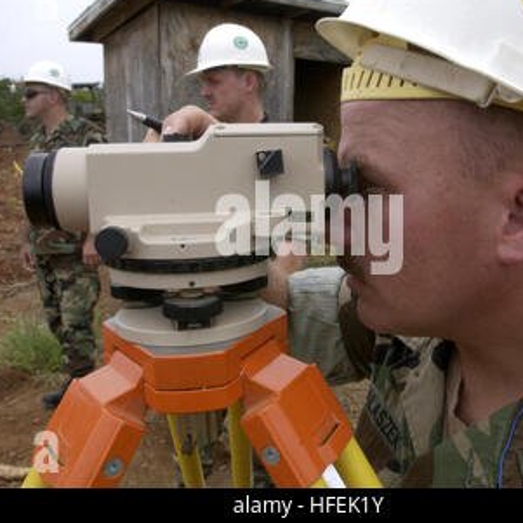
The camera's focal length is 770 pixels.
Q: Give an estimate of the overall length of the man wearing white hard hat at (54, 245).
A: 162 cm
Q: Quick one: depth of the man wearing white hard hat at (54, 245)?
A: 361 cm
